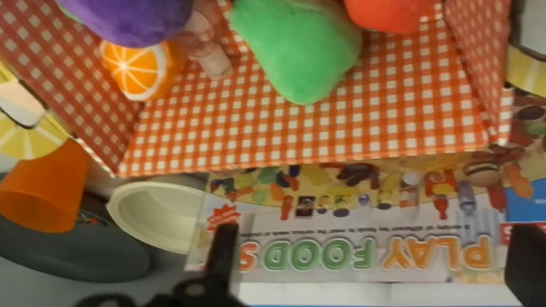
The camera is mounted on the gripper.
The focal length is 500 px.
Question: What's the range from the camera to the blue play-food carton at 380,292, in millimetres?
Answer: 294 mm

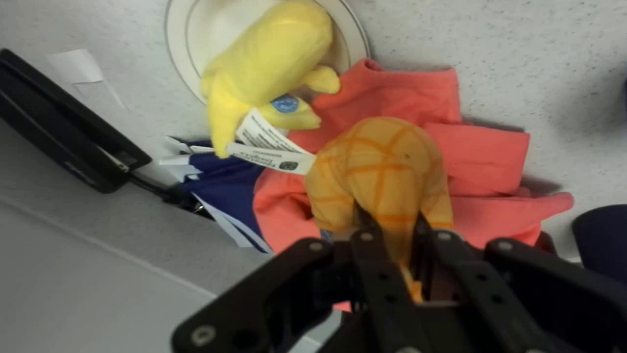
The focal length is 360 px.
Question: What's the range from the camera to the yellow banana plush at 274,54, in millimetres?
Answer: 219 mm

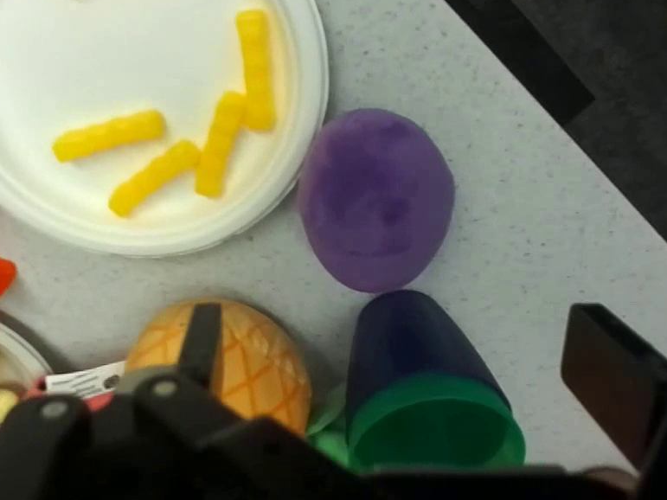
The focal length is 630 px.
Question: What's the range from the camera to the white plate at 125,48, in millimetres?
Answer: 272 mm

